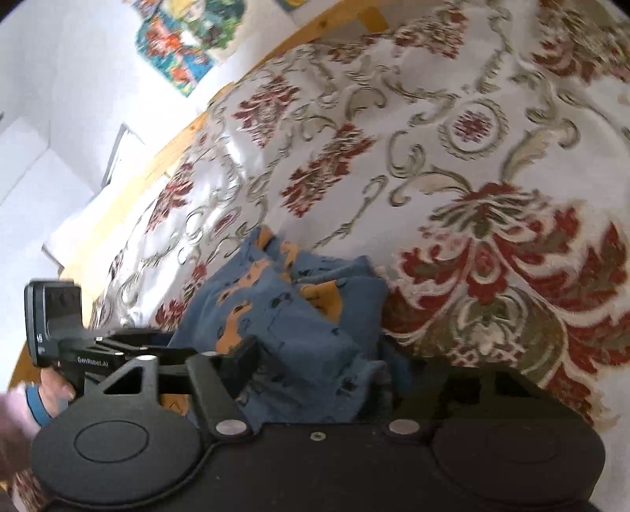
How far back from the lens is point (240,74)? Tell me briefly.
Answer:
Point (240,74) sits about 0.767 m away.
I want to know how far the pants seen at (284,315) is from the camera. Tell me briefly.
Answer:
Estimated at 0.166 m.
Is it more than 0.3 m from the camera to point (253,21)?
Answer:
Yes
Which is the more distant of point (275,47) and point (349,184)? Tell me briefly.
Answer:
Point (275,47).
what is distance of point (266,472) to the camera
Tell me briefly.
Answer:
Point (266,472) sits about 0.043 m away.
